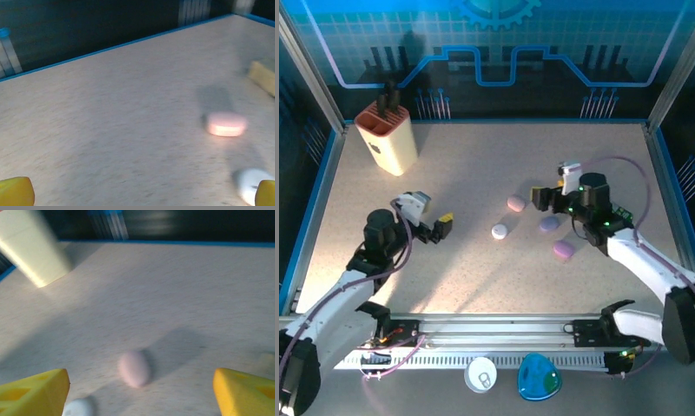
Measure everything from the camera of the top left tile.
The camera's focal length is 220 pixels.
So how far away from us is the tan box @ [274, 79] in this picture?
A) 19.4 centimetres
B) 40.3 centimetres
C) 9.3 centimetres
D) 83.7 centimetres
B) 40.3 centimetres
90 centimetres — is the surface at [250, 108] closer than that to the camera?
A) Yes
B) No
A) Yes
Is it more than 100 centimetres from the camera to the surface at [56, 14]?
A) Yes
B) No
B) No
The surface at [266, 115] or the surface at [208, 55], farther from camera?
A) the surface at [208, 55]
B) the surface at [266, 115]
A) the surface at [208, 55]
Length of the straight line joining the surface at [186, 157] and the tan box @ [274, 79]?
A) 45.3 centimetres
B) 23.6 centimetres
B) 23.6 centimetres
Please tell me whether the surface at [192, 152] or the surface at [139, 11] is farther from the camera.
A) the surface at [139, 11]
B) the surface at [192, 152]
A) the surface at [139, 11]
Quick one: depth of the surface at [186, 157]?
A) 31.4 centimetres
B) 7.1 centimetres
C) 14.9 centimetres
A) 31.4 centimetres
